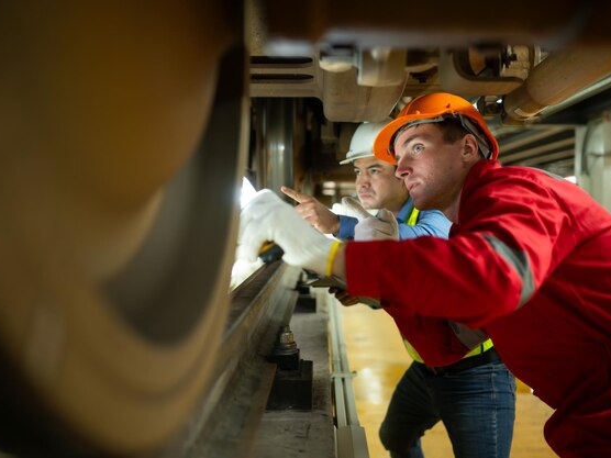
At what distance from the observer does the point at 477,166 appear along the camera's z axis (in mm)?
1154

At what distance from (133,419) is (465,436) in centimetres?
152

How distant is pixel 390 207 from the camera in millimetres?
2287

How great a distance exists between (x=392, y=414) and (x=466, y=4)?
188 centimetres

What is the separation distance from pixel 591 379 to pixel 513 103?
70 centimetres

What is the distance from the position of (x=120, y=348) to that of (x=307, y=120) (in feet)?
9.93

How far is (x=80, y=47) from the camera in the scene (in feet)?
1.54

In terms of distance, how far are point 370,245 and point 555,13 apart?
0.45 m

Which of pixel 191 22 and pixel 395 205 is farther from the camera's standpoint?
pixel 395 205

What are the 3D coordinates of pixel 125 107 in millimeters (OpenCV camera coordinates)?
(-216, -147, 552)

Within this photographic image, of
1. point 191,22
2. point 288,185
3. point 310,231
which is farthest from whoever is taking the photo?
point 288,185

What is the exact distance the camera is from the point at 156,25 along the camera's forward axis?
597 millimetres

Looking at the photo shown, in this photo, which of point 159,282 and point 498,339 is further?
point 498,339

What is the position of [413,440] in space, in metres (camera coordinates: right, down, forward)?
(0.49, 0.97, 2.07)

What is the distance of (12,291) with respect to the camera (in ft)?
1.12

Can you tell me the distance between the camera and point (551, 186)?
3.26 feet

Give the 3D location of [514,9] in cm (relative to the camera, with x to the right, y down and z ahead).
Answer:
(30, -31, 65)

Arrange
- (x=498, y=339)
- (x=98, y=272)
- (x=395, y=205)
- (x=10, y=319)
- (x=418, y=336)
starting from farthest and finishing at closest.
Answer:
(x=395, y=205)
(x=418, y=336)
(x=498, y=339)
(x=98, y=272)
(x=10, y=319)

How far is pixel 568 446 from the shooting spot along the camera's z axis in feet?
3.79

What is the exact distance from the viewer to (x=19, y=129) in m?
0.36

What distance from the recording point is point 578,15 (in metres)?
0.67

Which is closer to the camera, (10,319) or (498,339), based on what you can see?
(10,319)

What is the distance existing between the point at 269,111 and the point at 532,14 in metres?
2.11
